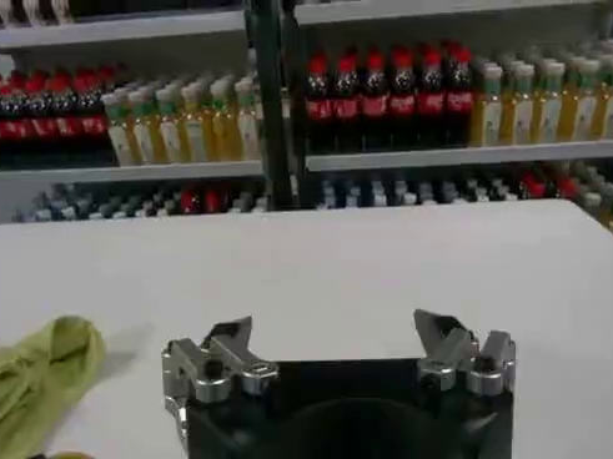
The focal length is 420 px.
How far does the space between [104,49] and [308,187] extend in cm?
82.1

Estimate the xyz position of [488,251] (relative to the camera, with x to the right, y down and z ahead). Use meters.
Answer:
(0.220, 0.026, 0.487)

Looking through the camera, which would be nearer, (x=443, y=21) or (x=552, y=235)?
(x=552, y=235)

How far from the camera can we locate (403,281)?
1.471ft

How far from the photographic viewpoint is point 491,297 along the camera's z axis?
40.7 cm

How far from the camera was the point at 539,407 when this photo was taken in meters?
0.288

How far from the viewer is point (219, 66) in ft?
4.281

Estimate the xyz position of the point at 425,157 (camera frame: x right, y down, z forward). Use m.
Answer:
(0.306, -0.184, 1.054)

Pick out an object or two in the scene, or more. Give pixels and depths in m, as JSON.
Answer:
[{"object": "shirt", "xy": [9, 379], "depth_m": 0.327}]

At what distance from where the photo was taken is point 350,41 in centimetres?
124.4

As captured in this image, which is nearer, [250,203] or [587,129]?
[587,129]

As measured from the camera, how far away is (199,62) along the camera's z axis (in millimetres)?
1303

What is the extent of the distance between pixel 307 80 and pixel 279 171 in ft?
0.796

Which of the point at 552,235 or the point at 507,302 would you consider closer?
the point at 507,302

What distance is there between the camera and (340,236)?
21.74 inches

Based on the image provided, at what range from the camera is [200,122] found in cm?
111.7

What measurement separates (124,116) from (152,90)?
10.7 cm

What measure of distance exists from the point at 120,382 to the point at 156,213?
0.977m
